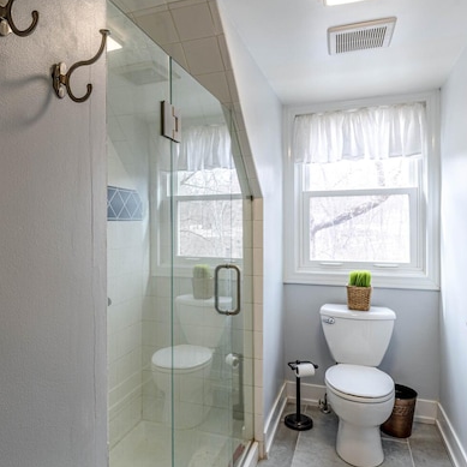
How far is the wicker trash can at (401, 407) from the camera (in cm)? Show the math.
Edge pixels: (409, 387), (392, 437)
Physical size ≈ 33.4 cm
Apparent size = sqrt((409 - 392)^2 + (437 - 387)^2) = 53 px
Focal length ≈ 350 px
Depth = focal length * physical size / apparent size = 350 * 33.4 / 53 = 220.6 cm
